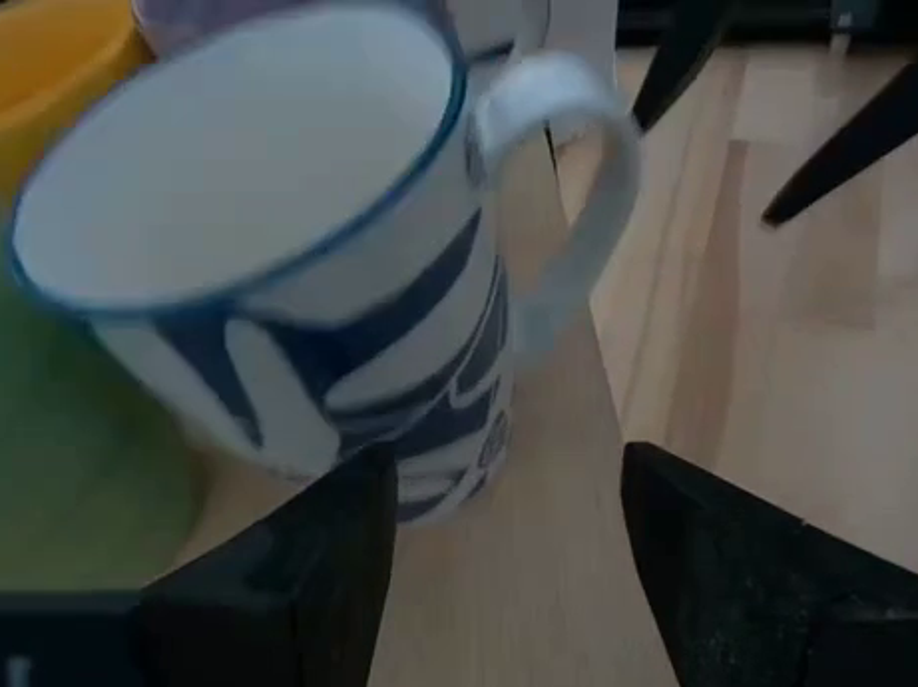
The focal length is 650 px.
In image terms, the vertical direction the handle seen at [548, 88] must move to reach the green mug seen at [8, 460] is down.
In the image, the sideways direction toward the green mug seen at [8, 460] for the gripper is left.
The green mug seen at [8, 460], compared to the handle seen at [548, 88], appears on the left side in the image.
